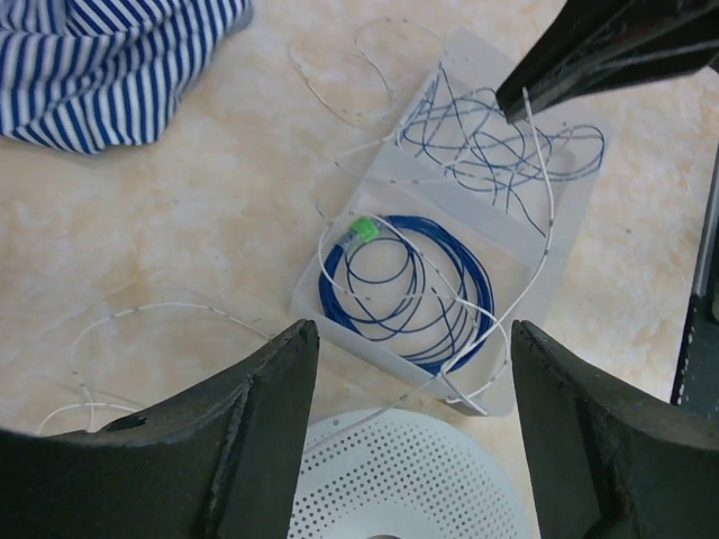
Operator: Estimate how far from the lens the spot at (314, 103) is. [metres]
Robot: 0.433 metres
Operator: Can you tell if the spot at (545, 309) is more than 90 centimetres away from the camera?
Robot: Nope
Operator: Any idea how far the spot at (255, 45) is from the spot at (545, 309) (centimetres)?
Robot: 34.7 centimetres
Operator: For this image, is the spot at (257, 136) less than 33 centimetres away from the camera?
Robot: Nope
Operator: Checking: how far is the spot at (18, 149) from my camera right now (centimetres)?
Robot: 37.5 centimetres
